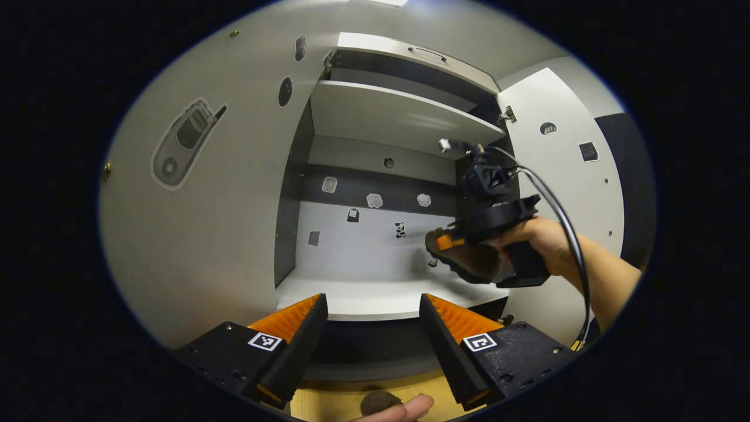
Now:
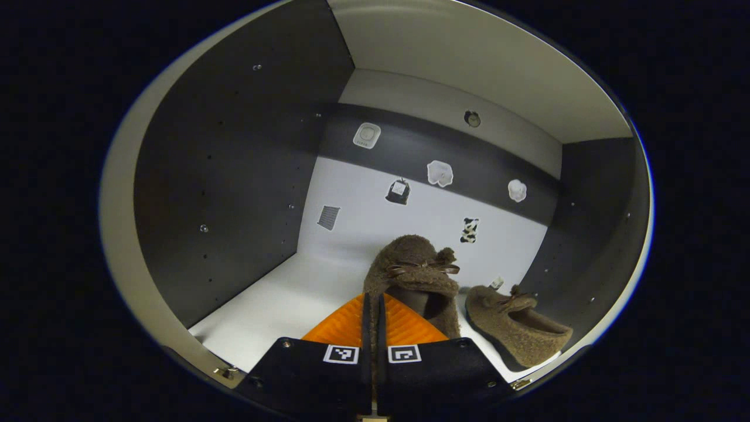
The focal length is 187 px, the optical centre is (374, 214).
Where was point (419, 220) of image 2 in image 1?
[368, 230]
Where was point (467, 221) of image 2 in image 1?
[397, 225]
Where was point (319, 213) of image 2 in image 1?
[308, 236]
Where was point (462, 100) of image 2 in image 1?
[381, 150]
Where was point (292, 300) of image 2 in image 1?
[311, 286]
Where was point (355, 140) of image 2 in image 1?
[323, 189]
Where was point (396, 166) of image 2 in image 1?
[349, 200]
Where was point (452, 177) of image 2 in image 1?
[381, 201]
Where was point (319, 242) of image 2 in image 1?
[310, 255]
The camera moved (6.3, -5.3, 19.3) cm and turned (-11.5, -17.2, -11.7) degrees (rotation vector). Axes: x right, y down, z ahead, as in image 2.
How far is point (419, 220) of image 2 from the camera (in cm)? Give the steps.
Match in image 1: (368, 230)
Lens distortion: small
Without the rotation = (368, 230) rotated by (11.5, 17.2, 11.7) degrees = (426, 197)
Parallax in y = 197 - 220 = -23 px
Pixels from centre = 197 - 214 = -17 px
Depth = (focal length * move down - pixels from centre * move ahead) / parallax = (187 * (-5.3) - (-17) * 19.3) / (-23) = (-991.1 - (-328.1)) / (-23) = -663 / (-23) = 28.8 cm
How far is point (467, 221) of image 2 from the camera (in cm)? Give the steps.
Match in image 1: (397, 225)
Lens distortion: too large to triangulate
Estimated depth ≈ 28.1 cm
